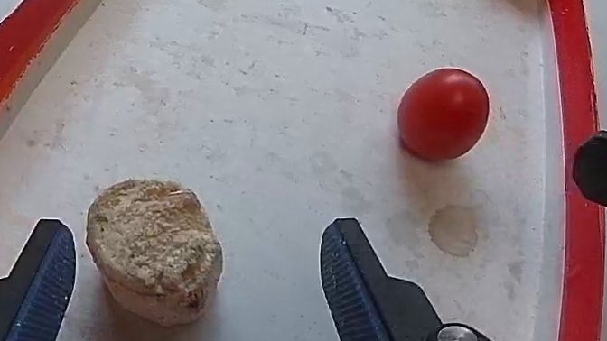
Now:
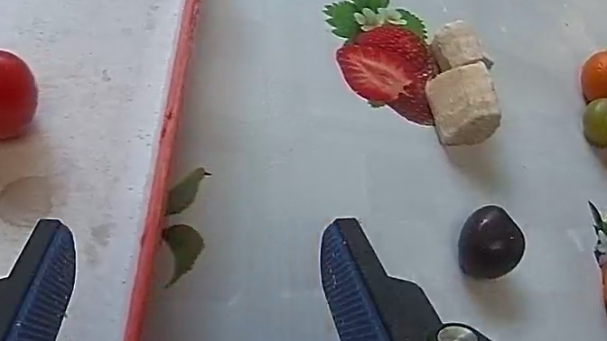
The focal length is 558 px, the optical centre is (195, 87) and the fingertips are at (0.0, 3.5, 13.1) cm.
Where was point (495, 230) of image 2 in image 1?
out of view
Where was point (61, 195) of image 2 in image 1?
[483, 228]
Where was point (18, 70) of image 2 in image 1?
[483, 96]
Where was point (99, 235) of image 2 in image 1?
[515, 272]
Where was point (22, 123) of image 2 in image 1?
[464, 150]
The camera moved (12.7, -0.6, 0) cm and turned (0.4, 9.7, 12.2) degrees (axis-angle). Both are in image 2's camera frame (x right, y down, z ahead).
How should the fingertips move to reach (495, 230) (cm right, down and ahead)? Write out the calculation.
Match in image 1: out of view, so can't triangulate
Depth by eye ≈ 18.2 cm
Right of the camera ≈ 11.2 cm
Down from the camera ≈ 5.4 cm
Offset = (right, down, depth) - fingertips = (11.2, 5.4, 18.2) - (0.0, 3.5, 13.1) = (11.2, 1.9, 5.1) cm
Would the fingertips close on that exact spot? no
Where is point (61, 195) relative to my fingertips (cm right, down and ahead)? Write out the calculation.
Match in image 1: (483, 228)
Lens distortion: too large to triangulate
Depth by eye ≈ 19.0 cm
Right of the camera ≈ -4.7 cm
Down from the camera ≈ 3.8 cm
Offset = (right, down, depth) - fingertips = (-4.7, 3.8, 19.0) - (0.0, 3.5, 13.1) = (-4.7, 0.3, 5.9) cm
Would the fingertips close on that exact spot? no
